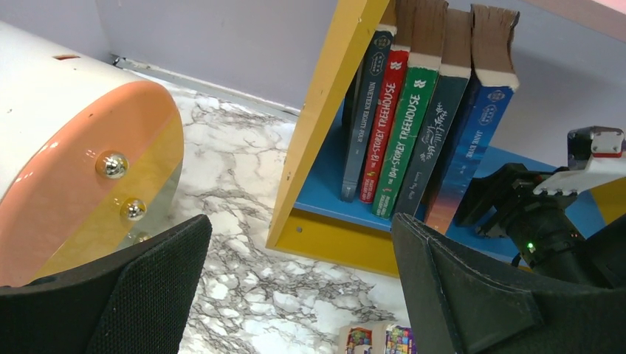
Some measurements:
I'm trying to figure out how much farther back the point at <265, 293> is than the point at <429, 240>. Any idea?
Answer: It's 33.0 cm deeper.
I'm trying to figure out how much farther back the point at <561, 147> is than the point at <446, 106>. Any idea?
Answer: It's 37.2 cm deeper.
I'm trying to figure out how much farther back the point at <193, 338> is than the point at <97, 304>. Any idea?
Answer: It's 31.4 cm deeper.
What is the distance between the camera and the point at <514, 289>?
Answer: 6.2 cm from the camera.
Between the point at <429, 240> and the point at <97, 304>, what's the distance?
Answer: It comes to 9.4 cm.
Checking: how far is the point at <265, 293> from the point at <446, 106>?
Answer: It comes to 33.0 cm.
